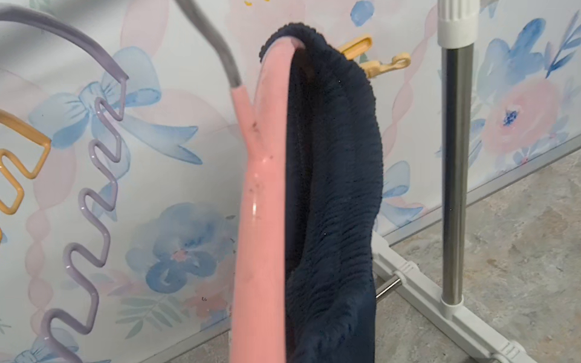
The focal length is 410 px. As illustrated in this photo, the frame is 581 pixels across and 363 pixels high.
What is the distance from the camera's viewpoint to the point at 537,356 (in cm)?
48.3

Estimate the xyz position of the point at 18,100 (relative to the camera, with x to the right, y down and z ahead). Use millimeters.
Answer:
(-280, -76, 409)

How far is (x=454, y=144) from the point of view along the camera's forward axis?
0.363 metres

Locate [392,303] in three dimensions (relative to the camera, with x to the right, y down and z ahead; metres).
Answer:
(0.144, 0.167, 0.580)

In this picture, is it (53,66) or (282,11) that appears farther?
(282,11)

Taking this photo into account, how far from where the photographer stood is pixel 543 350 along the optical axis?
1.596 ft

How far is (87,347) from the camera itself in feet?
1.902

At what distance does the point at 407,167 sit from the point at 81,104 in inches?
18.41

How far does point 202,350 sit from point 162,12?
1.451ft

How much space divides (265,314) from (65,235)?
1.620 feet

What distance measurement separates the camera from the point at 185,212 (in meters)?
0.542

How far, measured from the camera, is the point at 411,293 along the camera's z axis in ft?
1.833

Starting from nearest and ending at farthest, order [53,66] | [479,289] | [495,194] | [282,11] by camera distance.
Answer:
[53,66]
[282,11]
[479,289]
[495,194]

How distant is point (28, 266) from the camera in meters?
0.490

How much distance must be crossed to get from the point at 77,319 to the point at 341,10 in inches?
20.66

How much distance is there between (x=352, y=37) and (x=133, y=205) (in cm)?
33.6

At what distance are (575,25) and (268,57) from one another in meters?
0.664

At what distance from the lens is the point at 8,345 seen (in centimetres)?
53.0

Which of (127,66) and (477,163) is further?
(477,163)

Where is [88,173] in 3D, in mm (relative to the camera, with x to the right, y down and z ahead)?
(-240, -7, 469)

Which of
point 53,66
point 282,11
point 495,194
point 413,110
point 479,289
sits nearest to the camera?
point 53,66

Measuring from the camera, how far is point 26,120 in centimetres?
41.9
